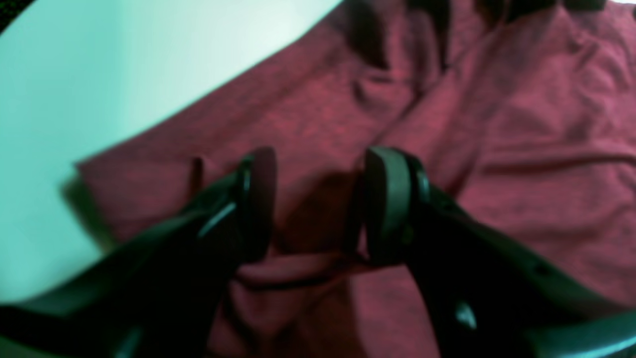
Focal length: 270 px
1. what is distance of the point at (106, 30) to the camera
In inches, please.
About 4.8 inches.
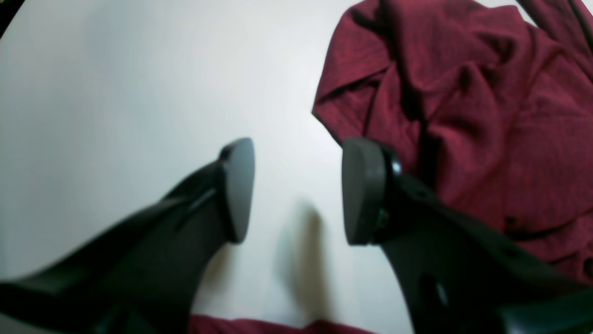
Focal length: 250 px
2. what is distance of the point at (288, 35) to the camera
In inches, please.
About 7.0 inches.
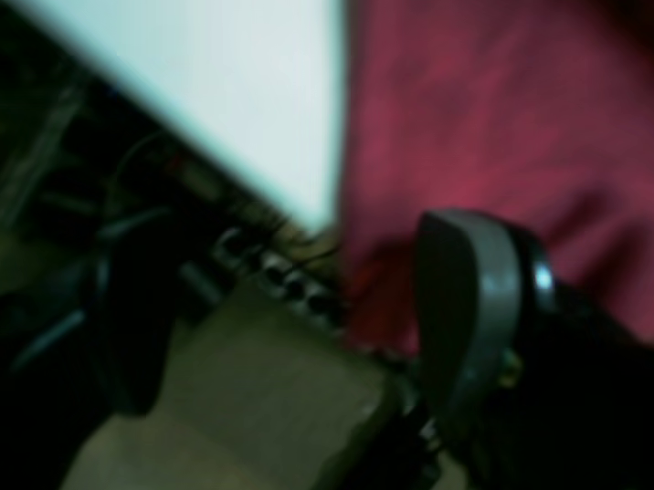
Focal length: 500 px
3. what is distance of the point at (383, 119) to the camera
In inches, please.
About 5.0 inches.
